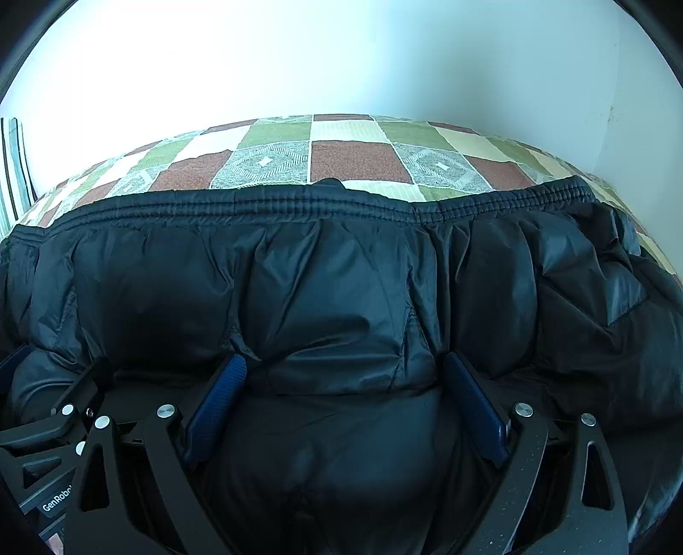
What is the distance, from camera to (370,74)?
13.98 inches

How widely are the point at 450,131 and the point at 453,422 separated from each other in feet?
1.38

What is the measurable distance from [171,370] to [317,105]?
476mm

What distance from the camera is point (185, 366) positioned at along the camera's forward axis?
95 mm

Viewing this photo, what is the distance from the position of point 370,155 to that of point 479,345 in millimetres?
213

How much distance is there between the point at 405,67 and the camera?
0.34m

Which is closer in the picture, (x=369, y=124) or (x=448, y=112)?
(x=369, y=124)

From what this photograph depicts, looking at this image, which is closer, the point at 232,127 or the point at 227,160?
the point at 227,160

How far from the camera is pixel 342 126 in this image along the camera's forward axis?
31.0cm

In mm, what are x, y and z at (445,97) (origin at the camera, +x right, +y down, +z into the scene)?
(194, -361, 378)

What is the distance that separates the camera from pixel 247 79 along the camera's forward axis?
0.35 m

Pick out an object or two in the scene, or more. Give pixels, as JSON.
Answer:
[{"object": "hem", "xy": [327, 203]}]

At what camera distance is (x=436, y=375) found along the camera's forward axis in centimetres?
10.0

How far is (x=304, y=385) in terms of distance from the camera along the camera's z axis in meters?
0.09

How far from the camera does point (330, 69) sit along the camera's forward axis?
34.7 centimetres

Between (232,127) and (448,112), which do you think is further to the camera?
(448,112)

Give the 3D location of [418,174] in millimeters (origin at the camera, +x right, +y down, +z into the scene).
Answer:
(68, -102, 219)

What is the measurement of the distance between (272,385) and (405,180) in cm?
19.2
